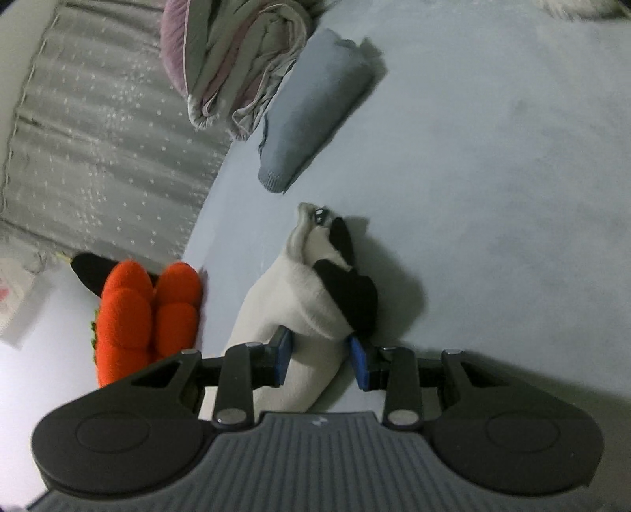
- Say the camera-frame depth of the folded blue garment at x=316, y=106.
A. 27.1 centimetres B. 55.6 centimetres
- A.
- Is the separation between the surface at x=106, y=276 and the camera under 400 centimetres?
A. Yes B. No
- A.
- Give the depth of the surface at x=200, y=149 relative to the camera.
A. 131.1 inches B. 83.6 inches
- B.
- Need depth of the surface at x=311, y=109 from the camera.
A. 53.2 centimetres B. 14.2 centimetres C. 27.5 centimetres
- C.
